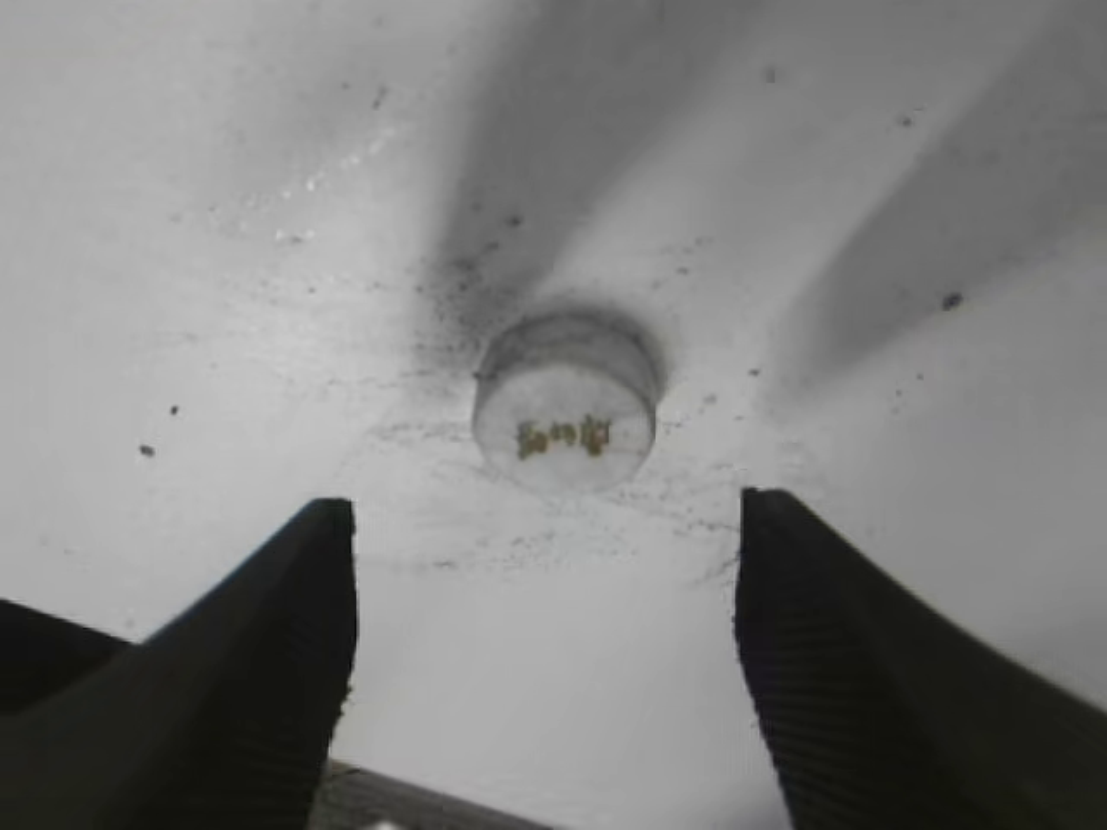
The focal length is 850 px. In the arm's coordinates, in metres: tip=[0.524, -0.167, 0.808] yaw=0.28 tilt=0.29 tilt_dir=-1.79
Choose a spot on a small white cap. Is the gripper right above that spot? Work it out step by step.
Small white cap: pixel (568, 400)
Going straight down, the gripper lands at: (564, 465)
Gap right in the picture ≈ 0.000 m
Gap up in the picture ≈ 0.014 m
Picture right, in the arm's axes = (cos(yaw), sin(yaw)) = (cos(0.28), sin(0.28)) = (0.961, 0.276)
Picture up, in the arm's axes = (-sin(yaw), cos(yaw)) = (-0.276, 0.961)
Move = gap right × picture right + gap up × picture up = 0.000 × (0.961, 0.276) + 0.014 × (-0.276, 0.961) = (-0.004, 0.013) m
New position = tip + move = (0.524, -0.167) + (-0.004, 0.013) = (0.520, -0.154) m
Length of the move = √((-0.004)² + 0.013²) = 0.014 m
Lined up (within 0.02 m)? 0.014 < 0.02, so yes
